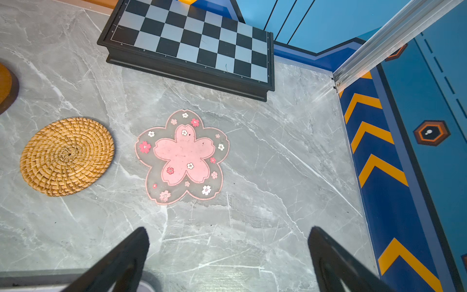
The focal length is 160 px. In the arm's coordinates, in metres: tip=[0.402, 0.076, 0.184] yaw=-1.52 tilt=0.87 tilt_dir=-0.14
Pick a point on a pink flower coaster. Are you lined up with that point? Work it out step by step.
Pink flower coaster: pixel (182, 150)
Where the gripper would land if lowered vertically: (200, 220)
Gap right in the image ≈ -0.036 m
Gap up in the image ≈ 0.102 m
Image right, in the arm's axes = (cos(yaw), sin(yaw)) = (cos(-1.52), sin(-1.52)) = (0.051, -0.999)
Image up, in the arm's axes = (-sin(yaw), cos(yaw)) = (0.999, 0.051)
Move = gap right × image right + gap up × image up = -0.036 × (0.051, -0.999) + 0.102 × (0.999, 0.051) = (0.100, 0.041) m
Goal = tip + move = (0.402, 0.076) + (0.100, 0.041) = (0.502, 0.117) m
Distance to move = √(0.100² + 0.041²) = 0.108 m
Lined up (within 0.02 m)? 0.108 ≥ 0.02, so no
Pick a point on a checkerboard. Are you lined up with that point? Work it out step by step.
Checkerboard: pixel (167, 27)
Where the gripper would land if lowered vertically: (200, 220)
Gap right in the image ≈ -0.083 m
Gap up in the image ≈ 0.316 m
Image right, in the arm's axes = (cos(yaw), sin(yaw)) = (cos(-1.52), sin(-1.52)) = (0.051, -0.999)
Image up, in the arm's axes = (-sin(yaw), cos(yaw)) = (0.999, 0.051)
Move = gap right × image right + gap up × image up = -0.083 × (0.051, -0.999) + 0.316 × (0.999, 0.051) = (0.311, 0.099) m
Goal = tip + move = (0.402, 0.076) + (0.311, 0.099) = (0.713, 0.175) m
Distance to move = √(0.311² + 0.099²) = 0.326 m
Lined up (within 0.02 m)? 0.326 ≥ 0.02, so no
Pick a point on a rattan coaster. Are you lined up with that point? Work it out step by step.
Rattan coaster: pixel (67, 156)
Where the gripper would land if lowered vertically: (200, 220)
Gap right in the image ≈ -0.190 m
Gap up in the image ≈ 0.080 m
Image right, in the arm's axes = (cos(yaw), sin(yaw)) = (cos(-1.52), sin(-1.52)) = (0.051, -0.999)
Image up, in the arm's axes = (-sin(yaw), cos(yaw)) = (0.999, 0.051)
Move = gap right × image right + gap up × image up = -0.190 × (0.051, -0.999) + 0.080 × (0.999, 0.051) = (0.070, 0.194) m
Goal = tip + move = (0.402, 0.076) + (0.070, 0.194) = (0.472, 0.270) m
Distance to move = √(0.070² + 0.194²) = 0.206 m
Lined up (within 0.02 m)? 0.206 ≥ 0.02, so no
